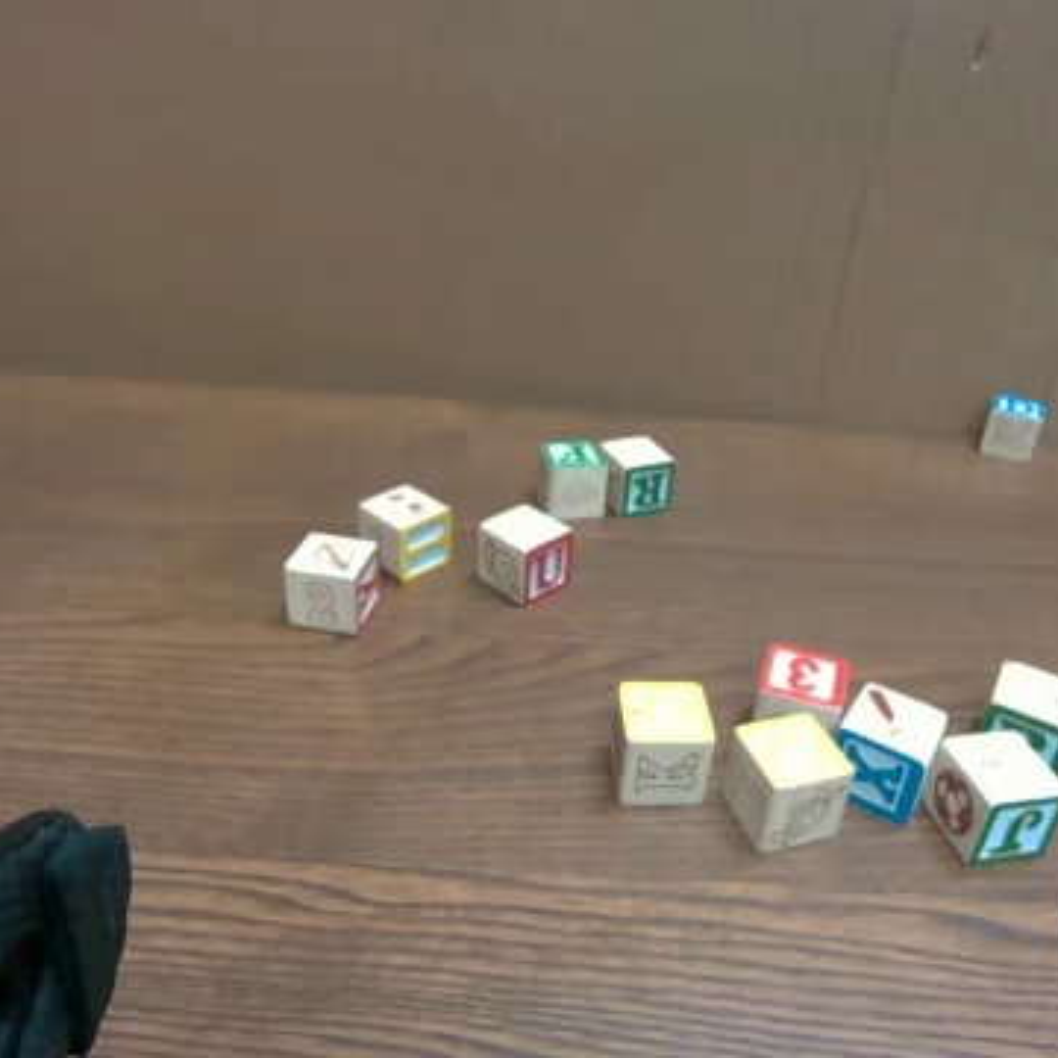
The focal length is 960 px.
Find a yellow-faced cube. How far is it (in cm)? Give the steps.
Position in the image: (662, 730)
Endpoints: (664, 683), (664, 803)
Size in pixels = 803 - 683 = 120 px
Physical size ~ 4.1 cm
Distance from the camera = focal length * physical size / size in pixels = 960 * 4.1 / 120 = 32.8 cm
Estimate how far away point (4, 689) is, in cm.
35.8
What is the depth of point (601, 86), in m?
0.542
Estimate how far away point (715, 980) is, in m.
0.273
